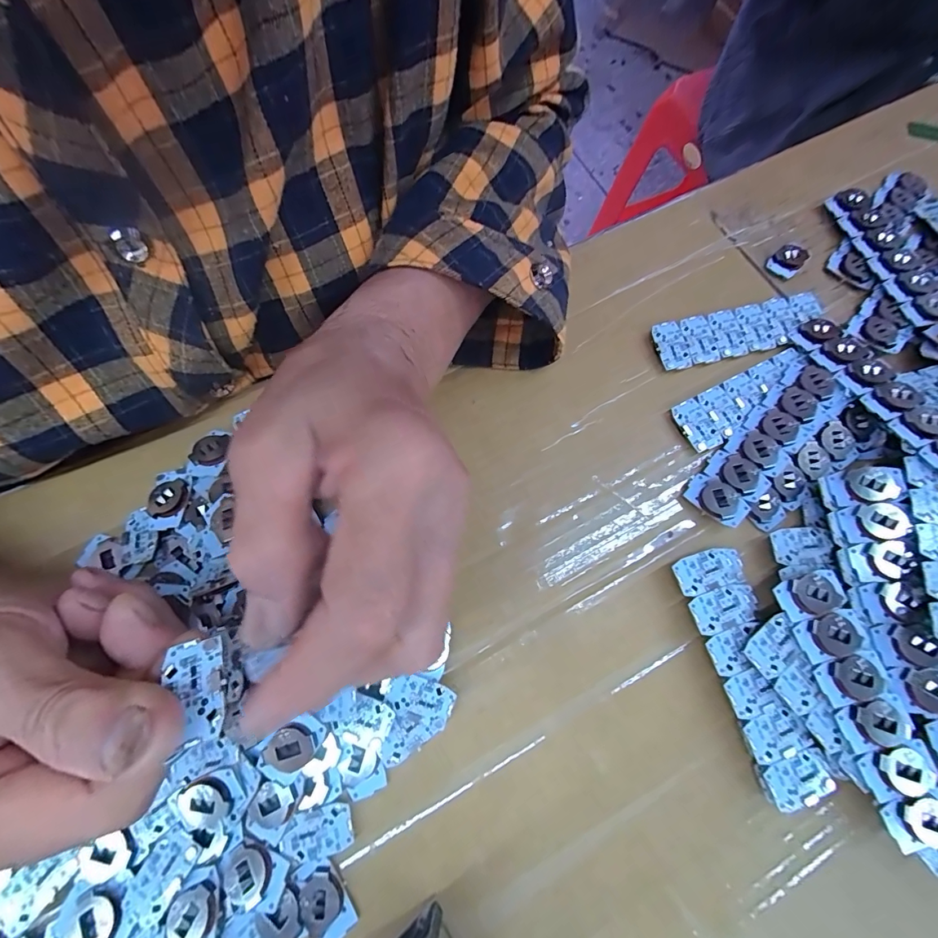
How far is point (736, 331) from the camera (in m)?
0.256
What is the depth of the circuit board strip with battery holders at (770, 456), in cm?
23.5
